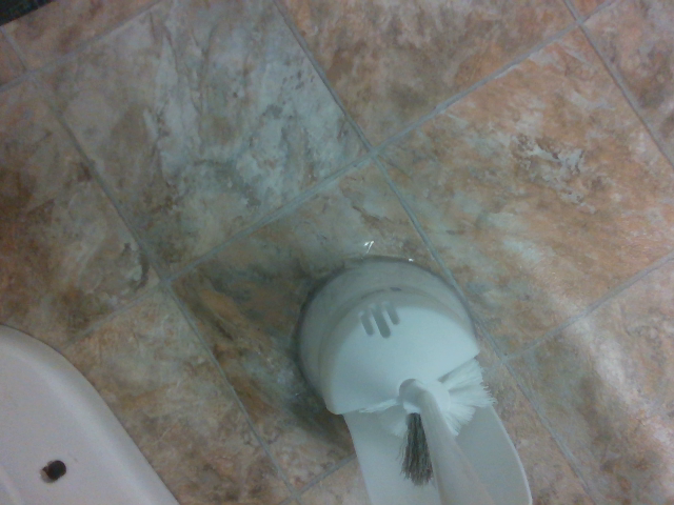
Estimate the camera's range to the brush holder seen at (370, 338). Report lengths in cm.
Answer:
34.3cm
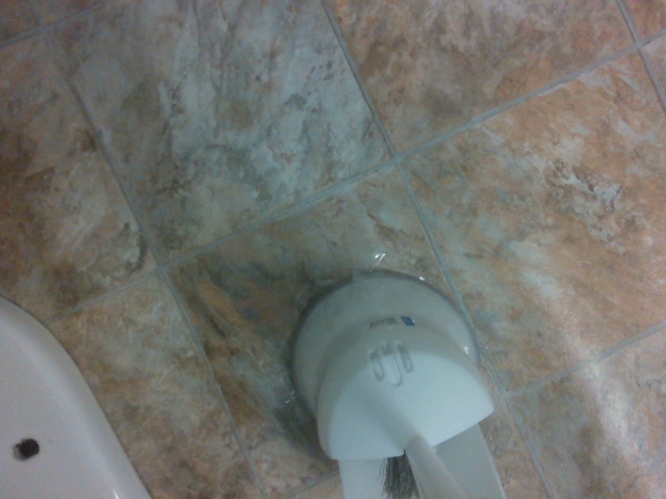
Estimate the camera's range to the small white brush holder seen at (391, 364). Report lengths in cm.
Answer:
31.7cm
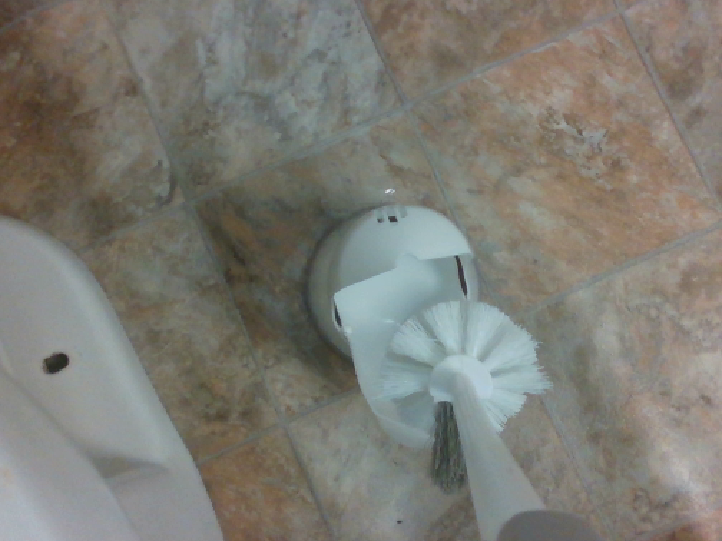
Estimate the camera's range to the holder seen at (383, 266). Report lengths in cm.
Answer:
52.7cm
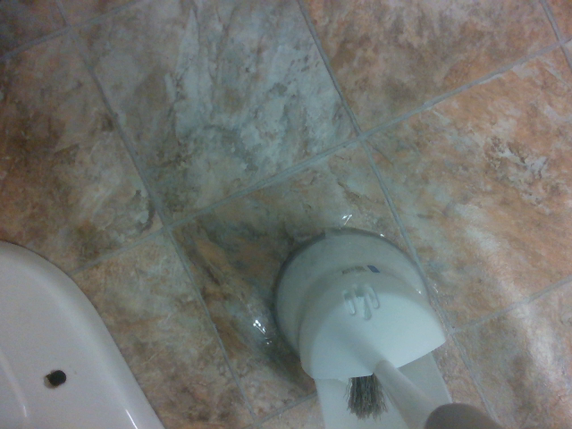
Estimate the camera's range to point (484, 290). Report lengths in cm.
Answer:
49.0cm
